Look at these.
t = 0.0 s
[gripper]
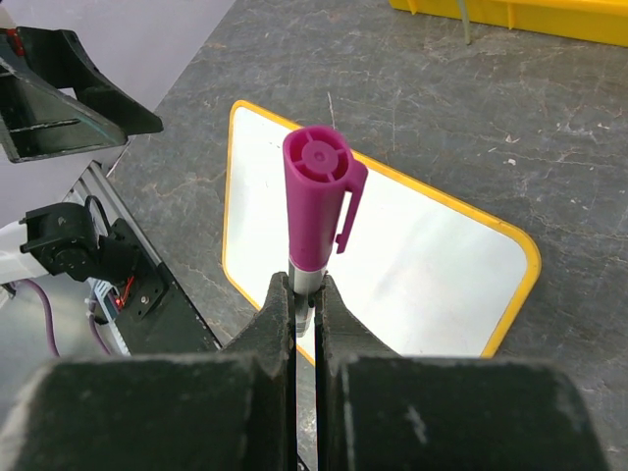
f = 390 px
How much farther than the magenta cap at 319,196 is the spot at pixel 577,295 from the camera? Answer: Around 237 mm.
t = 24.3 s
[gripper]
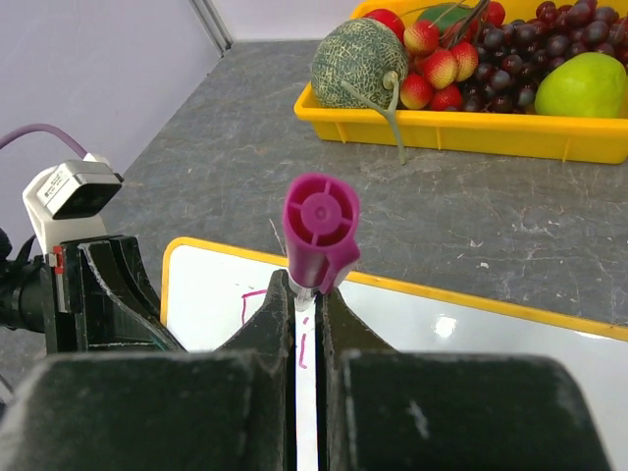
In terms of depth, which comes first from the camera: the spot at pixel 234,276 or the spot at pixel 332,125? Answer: The spot at pixel 234,276.
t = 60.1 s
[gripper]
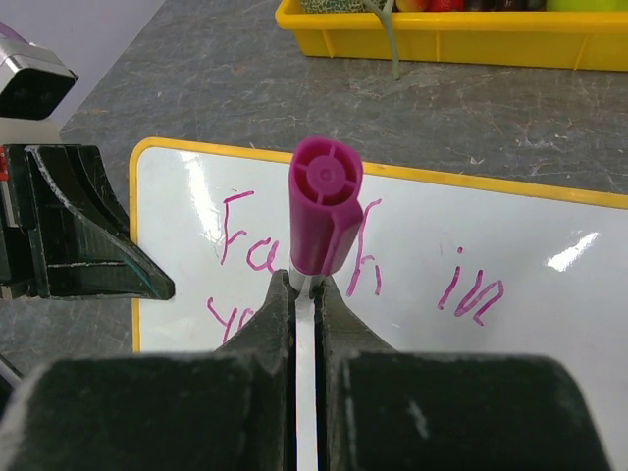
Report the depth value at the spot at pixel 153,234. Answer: Around 251 mm.
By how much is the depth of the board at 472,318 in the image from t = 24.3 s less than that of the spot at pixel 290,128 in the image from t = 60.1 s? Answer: 236 mm.
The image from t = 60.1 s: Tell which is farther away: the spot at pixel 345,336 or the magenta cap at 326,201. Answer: The spot at pixel 345,336.
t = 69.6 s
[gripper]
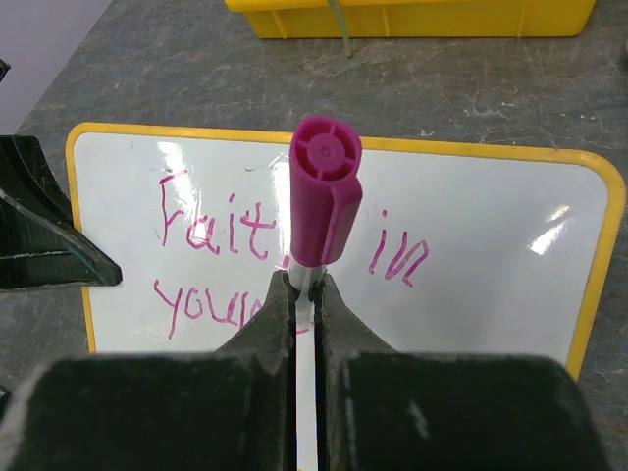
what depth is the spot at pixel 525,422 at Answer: Around 32 mm.
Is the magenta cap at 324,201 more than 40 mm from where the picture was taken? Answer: Yes.
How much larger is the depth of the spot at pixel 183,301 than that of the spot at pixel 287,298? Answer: Around 119 mm.
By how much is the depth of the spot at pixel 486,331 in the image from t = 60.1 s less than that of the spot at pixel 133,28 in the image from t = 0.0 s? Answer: 509 mm.
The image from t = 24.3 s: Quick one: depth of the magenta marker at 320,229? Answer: Around 63 mm.
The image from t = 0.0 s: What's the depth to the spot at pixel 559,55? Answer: Around 374 mm.
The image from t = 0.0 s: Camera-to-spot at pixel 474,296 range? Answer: Around 228 mm.
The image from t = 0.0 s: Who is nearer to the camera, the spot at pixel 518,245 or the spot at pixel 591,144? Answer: The spot at pixel 518,245.
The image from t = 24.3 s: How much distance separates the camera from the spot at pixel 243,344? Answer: Around 84 mm.
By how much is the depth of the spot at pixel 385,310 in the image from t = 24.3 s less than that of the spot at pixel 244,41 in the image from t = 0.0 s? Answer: 428 mm.
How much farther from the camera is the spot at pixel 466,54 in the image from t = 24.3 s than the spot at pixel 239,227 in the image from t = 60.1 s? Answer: 196 mm.
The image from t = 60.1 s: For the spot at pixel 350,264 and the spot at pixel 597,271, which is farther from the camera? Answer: The spot at pixel 350,264.
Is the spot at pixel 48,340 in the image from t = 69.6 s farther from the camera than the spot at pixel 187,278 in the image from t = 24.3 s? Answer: Yes.
